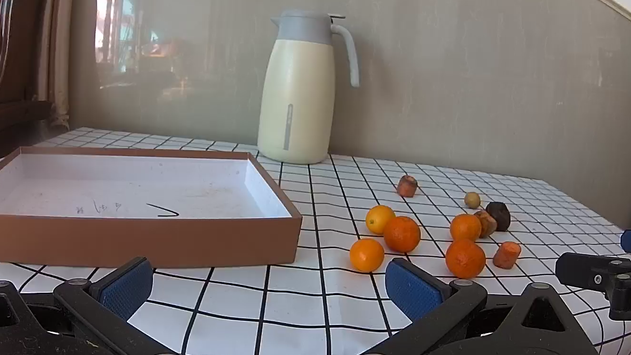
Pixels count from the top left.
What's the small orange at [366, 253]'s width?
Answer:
3.1 cm
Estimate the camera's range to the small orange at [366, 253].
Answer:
30.2 cm
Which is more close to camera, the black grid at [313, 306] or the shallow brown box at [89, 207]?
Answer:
the black grid
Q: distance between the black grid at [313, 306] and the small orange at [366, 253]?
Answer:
7.6 cm
